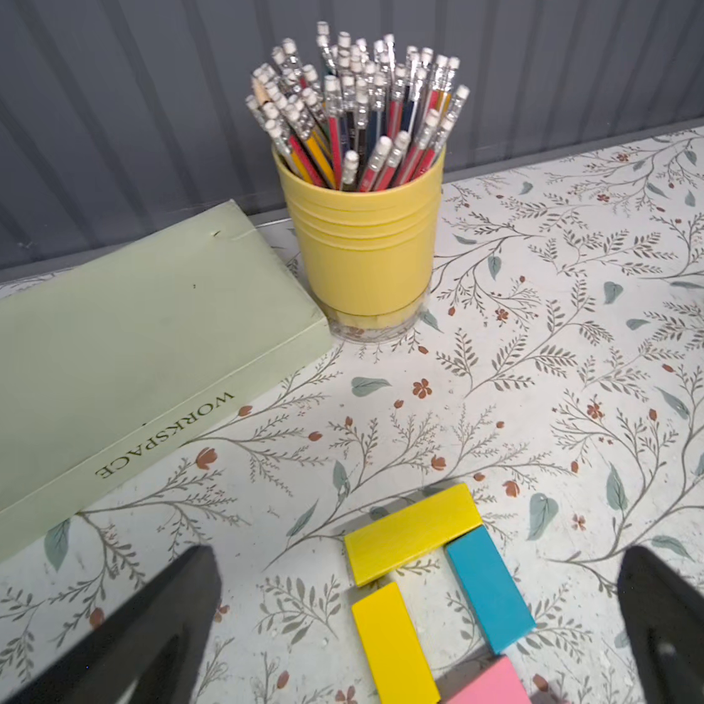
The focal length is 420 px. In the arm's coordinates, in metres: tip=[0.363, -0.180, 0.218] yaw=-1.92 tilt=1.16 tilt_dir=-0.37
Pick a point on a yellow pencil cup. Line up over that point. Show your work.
Yellow pencil cup: at (368, 234)
Where the gripper would land: (401, 643)
Offset right in the image: about -0.028 m
Offset up in the image: about 0.195 m
Image right, in the arm's axes = (cos(yaw), sin(yaw)) = (cos(-1.92), sin(-1.92)) = (-0.342, -0.940)
Image up, in the arm's axes = (-sin(yaw), cos(yaw)) = (0.940, -0.342)
Move = offset right * image right + offset up * image up = -0.028 * (-0.342, -0.940) + 0.195 * (0.940, -0.342) = (0.193, -0.040) m
Target = tip + move = (0.363, -0.180) + (0.193, -0.040) = (0.556, -0.220) m
Distance to move = sqrt(0.193^2 + (-0.040)^2) = 0.197 m
Lined up already (within 0.02 m)? 0.197 >= 0.02, so no
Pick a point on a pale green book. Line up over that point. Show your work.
Pale green book: at (49, 391)
Where the gripper would land: (401, 643)
Offset right in the image: about -0.251 m
Offset up in the image: about 0.134 m
Image right, in the arm's axes = (cos(yaw), sin(yaw)) = (cos(-1.92), sin(-1.92)) = (-0.342, -0.940)
Image up, in the arm's axes = (-sin(yaw), cos(yaw)) = (0.940, -0.342)
Move = offset right * image right + offset up * image up = -0.251 * (-0.342, -0.940) + 0.134 * (0.940, -0.342) = (0.212, 0.190) m
Target = tip + move = (0.363, -0.180) + (0.212, 0.190) = (0.575, 0.010) m
Distance to move = sqrt(0.212^2 + 0.190^2) = 0.285 m
Lined up already (within 0.02 m)? 0.285 >= 0.02, so no
